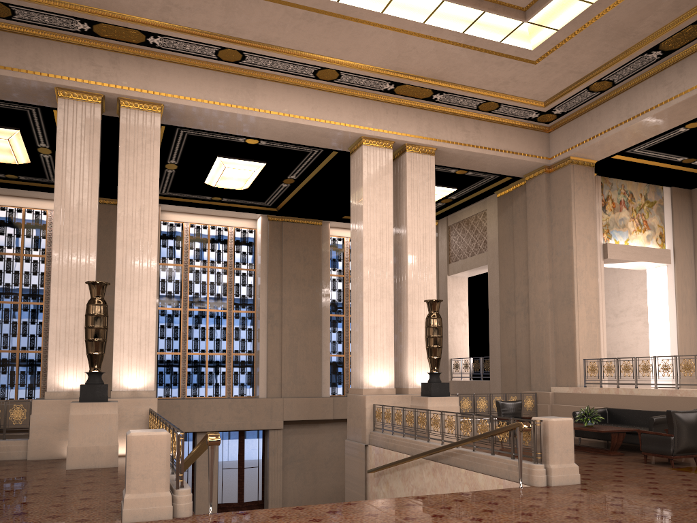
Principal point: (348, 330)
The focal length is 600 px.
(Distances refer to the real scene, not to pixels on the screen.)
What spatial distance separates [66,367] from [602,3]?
35.0 feet

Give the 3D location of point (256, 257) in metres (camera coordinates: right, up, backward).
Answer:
(-2.91, 2.33, -19.03)

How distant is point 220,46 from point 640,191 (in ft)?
36.3

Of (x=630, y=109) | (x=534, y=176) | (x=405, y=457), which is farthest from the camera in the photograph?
(x=534, y=176)

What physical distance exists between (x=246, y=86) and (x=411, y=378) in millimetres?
6691

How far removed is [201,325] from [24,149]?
682 cm

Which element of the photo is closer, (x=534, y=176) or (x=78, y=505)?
(x=78, y=505)

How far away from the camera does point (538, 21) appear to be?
1014 centimetres

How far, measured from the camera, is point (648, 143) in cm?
1336

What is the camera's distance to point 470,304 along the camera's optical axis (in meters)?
22.0

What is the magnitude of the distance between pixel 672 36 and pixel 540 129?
12.9 ft

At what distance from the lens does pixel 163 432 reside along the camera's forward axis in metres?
5.69

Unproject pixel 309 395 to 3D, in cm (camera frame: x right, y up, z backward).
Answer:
(-122, -205, -1875)

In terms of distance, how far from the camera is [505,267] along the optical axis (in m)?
15.9

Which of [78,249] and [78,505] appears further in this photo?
[78,249]

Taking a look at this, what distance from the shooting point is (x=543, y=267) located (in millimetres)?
14306

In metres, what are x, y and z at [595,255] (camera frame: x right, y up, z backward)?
(5.69, 1.72, -13.84)

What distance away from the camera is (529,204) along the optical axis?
1487 cm

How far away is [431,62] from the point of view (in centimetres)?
1148

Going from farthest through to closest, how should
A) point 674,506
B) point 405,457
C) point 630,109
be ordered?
point 630,109, point 405,457, point 674,506

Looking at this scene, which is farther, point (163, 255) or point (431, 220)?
point (163, 255)

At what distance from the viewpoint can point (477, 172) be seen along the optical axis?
14802mm

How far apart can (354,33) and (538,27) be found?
3.16 meters
